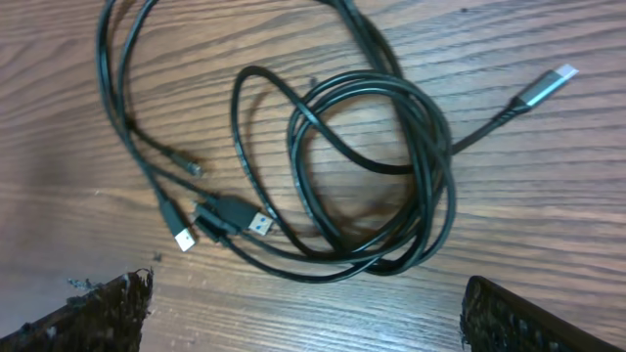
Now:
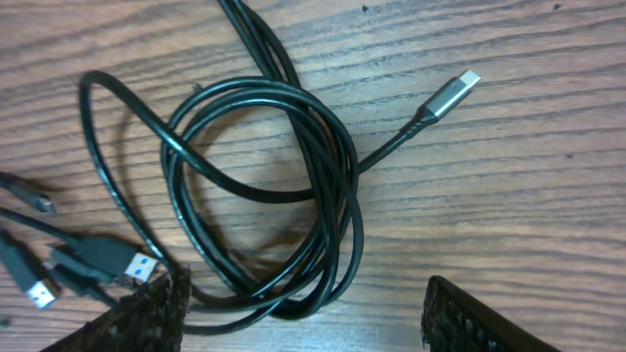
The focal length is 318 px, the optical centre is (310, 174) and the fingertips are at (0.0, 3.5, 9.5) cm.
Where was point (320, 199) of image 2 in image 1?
[416, 173]
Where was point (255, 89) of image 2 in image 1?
[369, 80]
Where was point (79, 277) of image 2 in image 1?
[215, 228]
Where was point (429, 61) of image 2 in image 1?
[525, 55]
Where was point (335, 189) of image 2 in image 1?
[431, 165]
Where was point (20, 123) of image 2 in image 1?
[178, 108]
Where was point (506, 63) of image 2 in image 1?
[607, 55]
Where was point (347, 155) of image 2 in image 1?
[443, 138]
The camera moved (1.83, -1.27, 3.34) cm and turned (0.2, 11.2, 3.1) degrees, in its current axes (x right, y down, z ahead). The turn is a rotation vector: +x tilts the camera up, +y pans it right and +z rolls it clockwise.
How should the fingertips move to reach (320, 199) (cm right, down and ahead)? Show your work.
Match in image 1: (416, 173)
Lens distortion: small
Without the rotation = (416, 173) rotated by (-0.2, -11.2, -3.1) degrees = (350, 170)
Disparity in x = 350 - 320 = 30 px
Pixels from centre = 350 - 310 = 40 px
Depth = (focal length × move right - pixels from centre × move ahead) / disparity = (318 × 1.83 - 40 × 3.34) / 30 = (581.94 - 133.6) / 30 = 448.34 / 30 = 14.9 cm
Right of the camera = (x - centre x) × depth / focal length = (320 - 310) × 14.9 / 318 = 0.5 cm
Down from the camera = (y - centre y) × depth / focal length = (199 - 174) × 14.9 / 318 = 1.2 cm
From the fingertips = (right, down, depth) - fingertips = (0.5, 1.2, 14.9) - (0.0, 3.5, 9.5) = (0.5, -2.3, 5.4) cm
Between the fingers? no
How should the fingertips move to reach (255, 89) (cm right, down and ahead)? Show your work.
Match in image 1: (369, 80)
Lens distortion: small
Without the rotation = (369, 80) rotated by (-0.2, -11.2, -3.1) degrees = (301, 81)
Disparity in x = 301 - 255 = 46 px
Pixels from centre = 301 - 310 = -9 px
Depth = (focal length × move right - pixels from centre × move ahead) / disparity = (318 × 1.83 - (-9) × 3.34) / 46 = (581.94 - (-30.06)) / 46 = 612 / 46 = 13.3 cm
Right of the camera = (x - centre x) × depth / focal length = (255 - 310) × 13.3 / 318 = -2.3 cm
Down from the camera = (y - centre y) × depth / focal length = (89 - 174) × 13.3 / 318 = -3.6 cm
From the fingertips = (right, down, depth) - fingertips = (-2.3, -3.6, 13.3) - (0.0, 3.5, 9.5) = (-2.3, -7.1, 3.8) cm
Between the fingers? no
